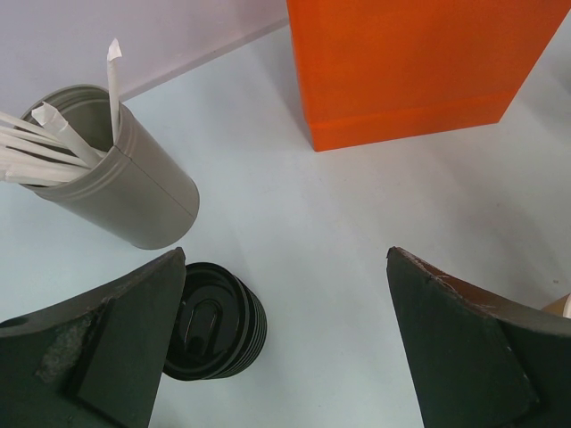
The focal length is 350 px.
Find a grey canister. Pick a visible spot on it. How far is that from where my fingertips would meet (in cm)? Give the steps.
Where the fingertips would meet: pixel (284, 258), depth ≈ 14.9 cm
Grey canister: pixel (137, 195), depth ≈ 31.0 cm
Ahead = object depth − fingertip depth = 31.0 − 14.9 = 16.1 cm
Right of the fingertips ≈ -13.3 cm
Down from the fingertips ≈ -3.6 cm
Total distance = √(ahead² + right² + down²) = √(16.1² + (-13.3)² + (-3.6)²) = 21.2 cm
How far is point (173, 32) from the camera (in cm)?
47.1
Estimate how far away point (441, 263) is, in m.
0.341
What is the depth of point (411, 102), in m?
0.343
